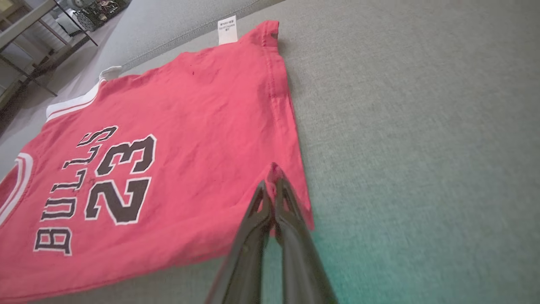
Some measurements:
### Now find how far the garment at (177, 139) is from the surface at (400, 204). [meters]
Looks like 0.191 meters.

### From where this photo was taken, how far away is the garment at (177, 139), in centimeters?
19.9 centimeters from the camera.

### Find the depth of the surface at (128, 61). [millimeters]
512 millimeters, roughly.

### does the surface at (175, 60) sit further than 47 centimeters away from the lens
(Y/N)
N

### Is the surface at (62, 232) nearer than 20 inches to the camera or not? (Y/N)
Y

